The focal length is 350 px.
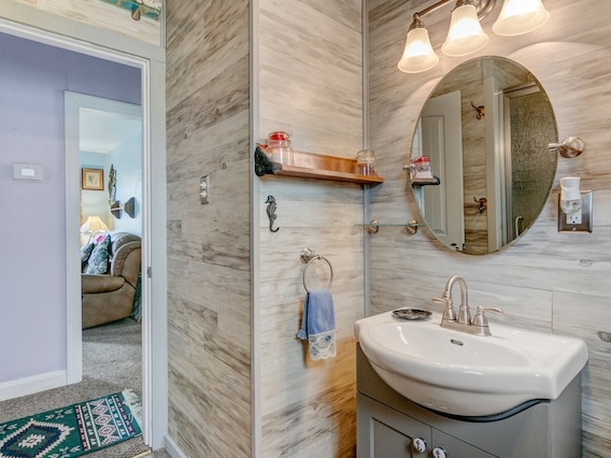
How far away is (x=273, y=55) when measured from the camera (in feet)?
4.31

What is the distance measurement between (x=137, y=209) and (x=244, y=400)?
4.08 metres

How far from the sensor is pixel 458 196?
1.37 m

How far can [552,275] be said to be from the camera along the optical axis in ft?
3.66

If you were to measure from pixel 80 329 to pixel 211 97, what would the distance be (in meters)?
2.18

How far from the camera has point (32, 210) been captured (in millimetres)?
2457

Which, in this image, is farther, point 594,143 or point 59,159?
point 59,159

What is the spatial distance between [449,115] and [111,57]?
5.43 feet

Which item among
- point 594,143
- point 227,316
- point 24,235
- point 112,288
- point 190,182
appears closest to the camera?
point 594,143

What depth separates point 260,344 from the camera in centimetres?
129

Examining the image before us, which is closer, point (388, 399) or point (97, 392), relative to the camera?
point (388, 399)

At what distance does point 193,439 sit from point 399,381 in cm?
122

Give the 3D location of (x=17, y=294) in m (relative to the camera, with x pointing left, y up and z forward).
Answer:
(2.01, -0.45, 2.41)

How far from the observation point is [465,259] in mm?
1331

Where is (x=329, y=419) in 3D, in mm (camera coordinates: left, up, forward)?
(-106, -831, 1503)

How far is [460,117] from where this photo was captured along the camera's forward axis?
1351 millimetres

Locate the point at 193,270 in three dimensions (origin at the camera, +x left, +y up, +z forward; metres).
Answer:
(0.55, -0.20, 1.69)

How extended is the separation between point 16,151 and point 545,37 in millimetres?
3070

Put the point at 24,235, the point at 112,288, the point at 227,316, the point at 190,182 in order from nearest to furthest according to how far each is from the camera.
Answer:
1. the point at 227,316
2. the point at 190,182
3. the point at 24,235
4. the point at 112,288

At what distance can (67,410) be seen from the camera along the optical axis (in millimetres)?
2240

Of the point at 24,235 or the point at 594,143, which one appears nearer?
the point at 594,143

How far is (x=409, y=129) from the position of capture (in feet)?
4.94

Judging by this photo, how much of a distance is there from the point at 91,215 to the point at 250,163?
5943mm
